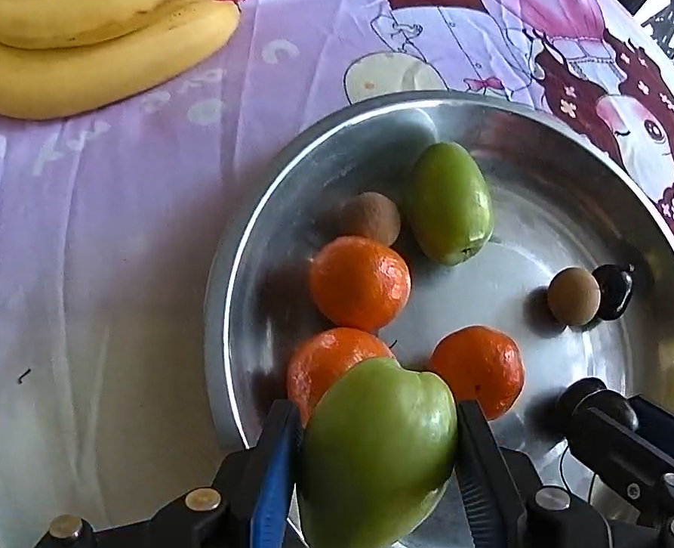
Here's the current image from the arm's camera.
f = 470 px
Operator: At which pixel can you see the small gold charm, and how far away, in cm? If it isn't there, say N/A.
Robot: N/A
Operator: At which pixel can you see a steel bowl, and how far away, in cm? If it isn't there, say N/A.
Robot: [222, 258], 15.1 cm
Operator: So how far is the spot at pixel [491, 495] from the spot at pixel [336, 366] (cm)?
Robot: Approximately 7.5 cm
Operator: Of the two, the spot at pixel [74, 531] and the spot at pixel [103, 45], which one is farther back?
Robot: The spot at pixel [103, 45]
